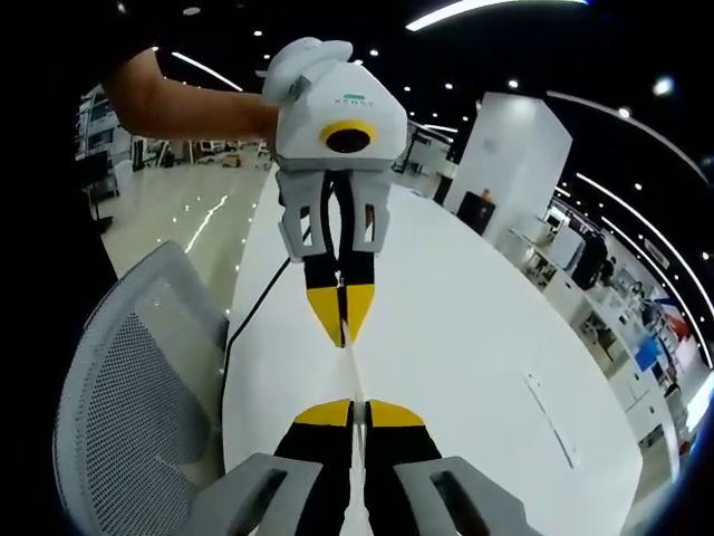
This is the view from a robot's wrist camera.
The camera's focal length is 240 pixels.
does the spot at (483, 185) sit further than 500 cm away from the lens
No

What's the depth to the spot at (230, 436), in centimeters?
21 cm

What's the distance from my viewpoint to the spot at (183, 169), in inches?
147 in

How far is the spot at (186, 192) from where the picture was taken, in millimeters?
2840 mm

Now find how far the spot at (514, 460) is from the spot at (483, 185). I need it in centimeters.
291 cm

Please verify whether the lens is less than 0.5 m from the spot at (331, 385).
Yes

